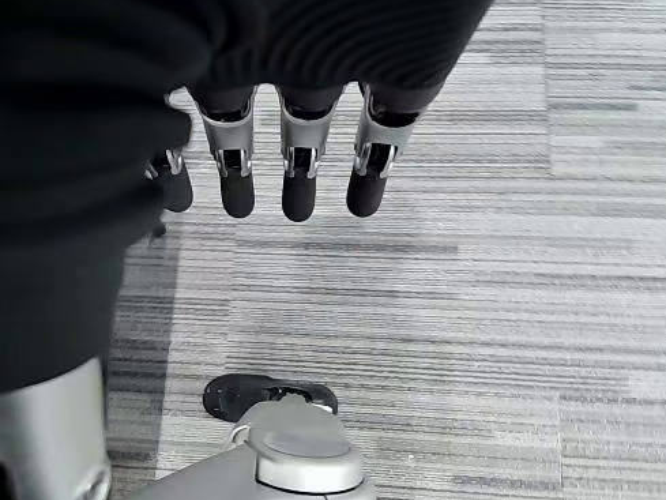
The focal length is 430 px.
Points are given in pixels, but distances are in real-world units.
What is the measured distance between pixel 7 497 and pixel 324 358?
0.548 m

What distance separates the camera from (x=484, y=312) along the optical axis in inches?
24.23

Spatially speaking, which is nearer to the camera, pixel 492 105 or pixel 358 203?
pixel 358 203

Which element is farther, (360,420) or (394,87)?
(360,420)

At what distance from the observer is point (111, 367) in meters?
0.580

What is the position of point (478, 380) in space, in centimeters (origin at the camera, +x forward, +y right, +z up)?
(59.0, 19.1, -17.6)

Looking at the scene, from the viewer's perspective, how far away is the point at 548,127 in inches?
27.27

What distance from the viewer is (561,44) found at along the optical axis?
730mm

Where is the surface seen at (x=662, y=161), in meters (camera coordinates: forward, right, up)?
(0.686, 0.453, 0.119)

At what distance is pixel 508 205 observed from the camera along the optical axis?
0.659 metres

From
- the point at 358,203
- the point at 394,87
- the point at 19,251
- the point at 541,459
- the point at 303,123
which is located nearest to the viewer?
the point at 19,251

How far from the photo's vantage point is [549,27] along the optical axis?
0.737m

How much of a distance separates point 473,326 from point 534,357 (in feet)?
0.282

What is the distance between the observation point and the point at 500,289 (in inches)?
24.61

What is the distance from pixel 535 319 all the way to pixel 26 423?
647 millimetres

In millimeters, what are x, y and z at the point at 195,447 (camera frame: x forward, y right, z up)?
(556, -192, -276)

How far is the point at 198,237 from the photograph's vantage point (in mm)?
637

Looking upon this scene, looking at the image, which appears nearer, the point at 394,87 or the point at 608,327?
the point at 394,87

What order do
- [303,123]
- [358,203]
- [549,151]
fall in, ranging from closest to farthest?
[303,123] < [358,203] < [549,151]

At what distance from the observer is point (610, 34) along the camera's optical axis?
73.7cm

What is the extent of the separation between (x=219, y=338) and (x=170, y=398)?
0.111 metres

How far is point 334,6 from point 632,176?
2.398 ft

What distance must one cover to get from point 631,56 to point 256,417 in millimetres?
751
